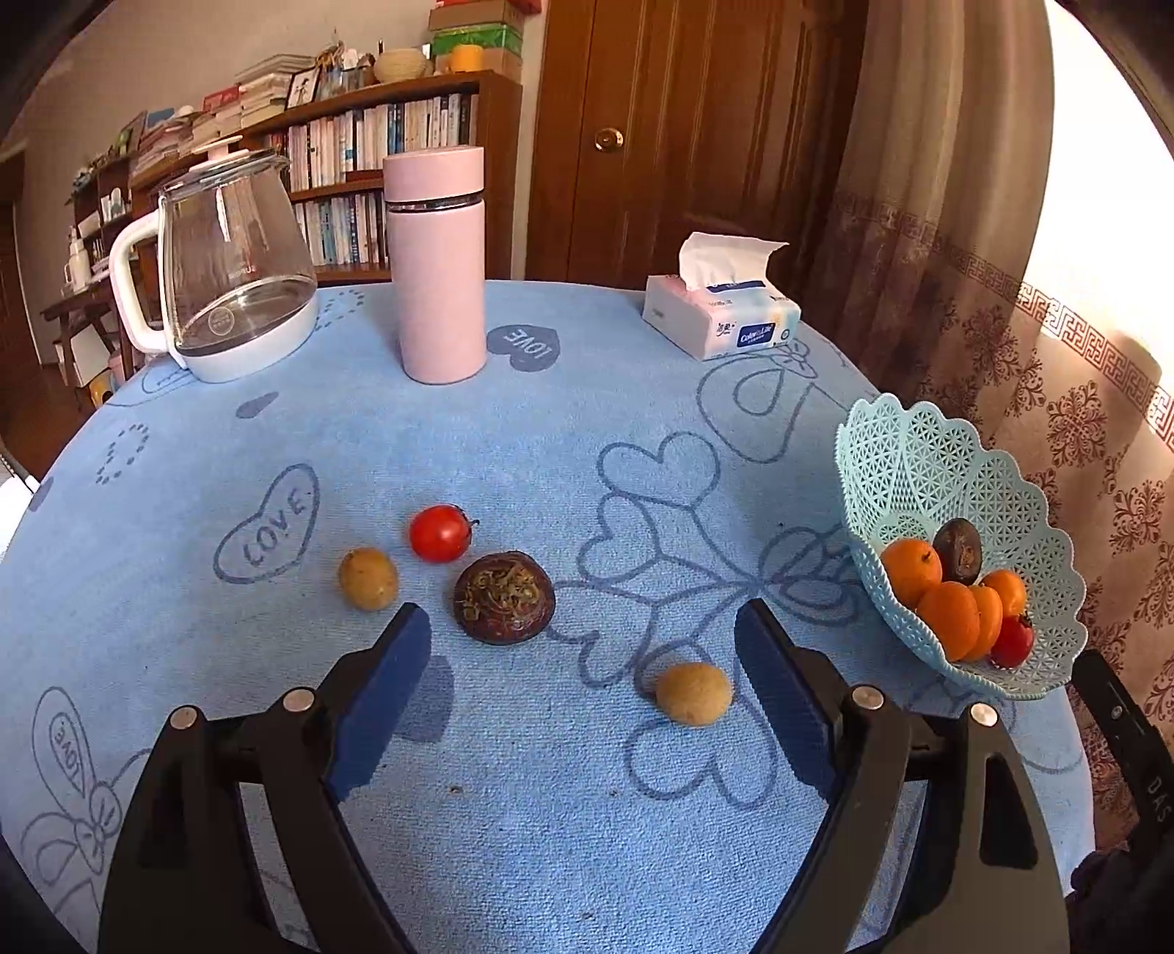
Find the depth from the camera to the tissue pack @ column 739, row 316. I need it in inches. 13.5 inches
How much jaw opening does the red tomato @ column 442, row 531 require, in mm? 28 millimetres
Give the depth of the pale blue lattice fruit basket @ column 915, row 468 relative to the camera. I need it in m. 0.254 metres
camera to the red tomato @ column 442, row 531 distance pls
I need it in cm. 18.7 centimetres
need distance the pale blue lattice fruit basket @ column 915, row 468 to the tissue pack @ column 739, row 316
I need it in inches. 7.4 inches
